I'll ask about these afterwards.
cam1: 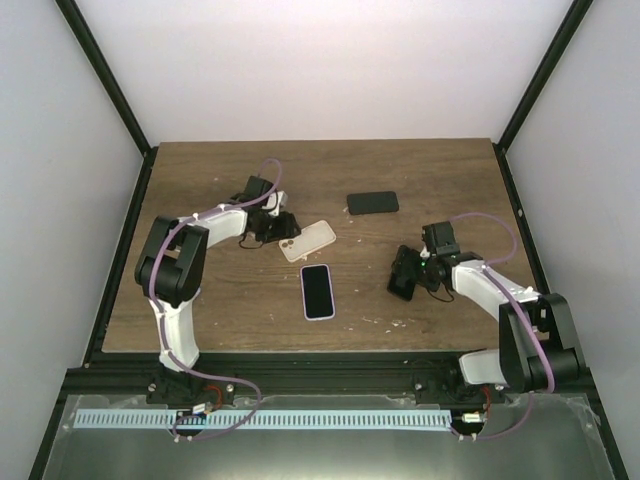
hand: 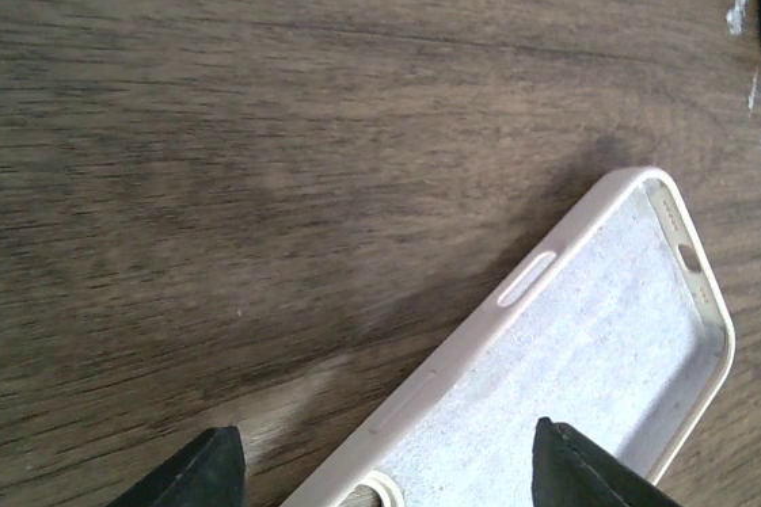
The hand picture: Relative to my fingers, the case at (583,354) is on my right.
